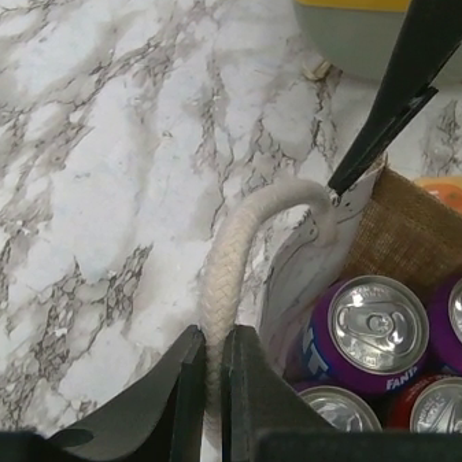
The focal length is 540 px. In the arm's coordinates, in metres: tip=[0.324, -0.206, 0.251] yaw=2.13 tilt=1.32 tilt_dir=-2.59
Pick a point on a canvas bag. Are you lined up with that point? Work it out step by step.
Canvas bag: at (444, 232)
Going straight down, the gripper lands at: (217, 338)
Gap right in the image ≈ 0.120 m
Gap up in the image ≈ 0.094 m
Image right, in the arm's axes = (cos(yaw), sin(yaw)) = (cos(2.13), sin(2.13)) = (-0.531, 0.848)
Image up, in the arm's axes = (-sin(yaw), cos(yaw)) = (-0.848, -0.531)
Move = gap right × image right + gap up × image up = 0.120 × (-0.531, 0.848) + 0.094 × (-0.848, -0.531) = (-0.143, 0.052) m
New position = tip + move = (0.324, -0.206) + (-0.143, 0.052) = (0.181, -0.154) m
Distance to move = √((-0.143)² + 0.052²) = 0.152 m
Lined up (within 0.02 m)? 0.152 ≥ 0.02, so no
